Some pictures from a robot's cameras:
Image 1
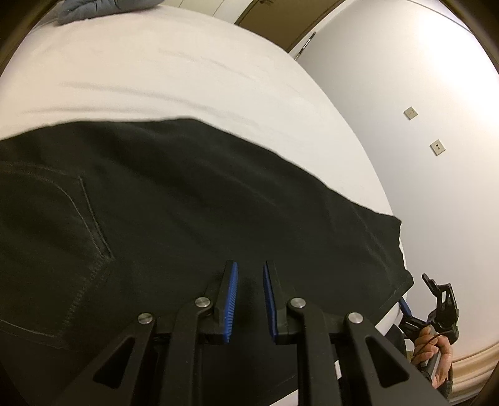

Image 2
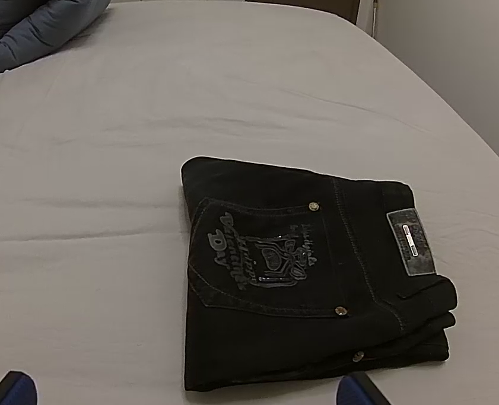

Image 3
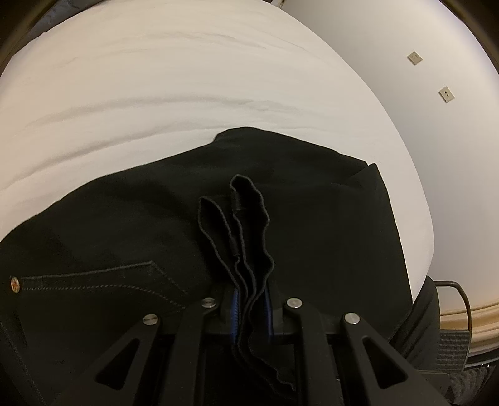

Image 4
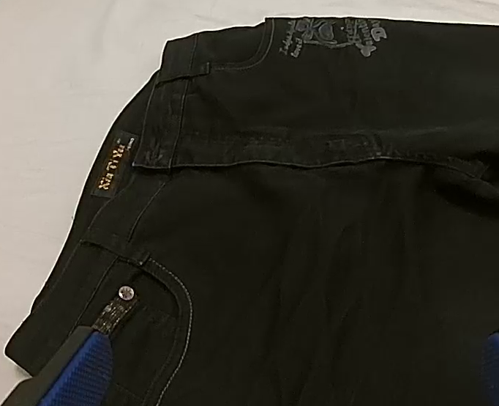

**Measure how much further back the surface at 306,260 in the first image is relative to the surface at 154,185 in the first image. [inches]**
1.7 in

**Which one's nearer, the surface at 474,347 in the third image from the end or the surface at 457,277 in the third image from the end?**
the surface at 474,347 in the third image from the end

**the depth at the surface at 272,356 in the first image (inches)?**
4.3 in

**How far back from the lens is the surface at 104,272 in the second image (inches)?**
12.7 in

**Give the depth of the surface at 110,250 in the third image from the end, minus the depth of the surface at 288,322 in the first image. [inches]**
10.9 in

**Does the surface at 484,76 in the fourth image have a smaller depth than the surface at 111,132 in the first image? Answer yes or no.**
no

